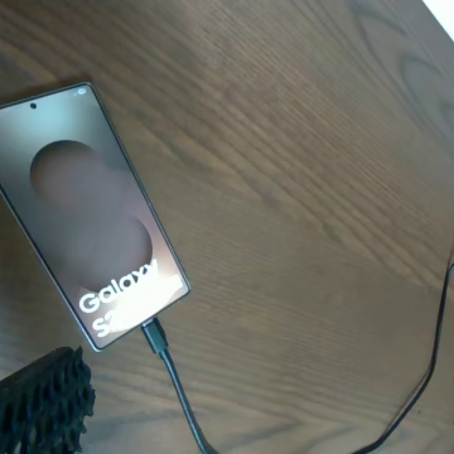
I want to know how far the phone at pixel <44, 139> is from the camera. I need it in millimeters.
Maybe 248 mm.
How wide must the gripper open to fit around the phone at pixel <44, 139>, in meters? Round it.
I'd put it at 0.08 m.
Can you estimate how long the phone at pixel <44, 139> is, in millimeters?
That's around 159 mm.
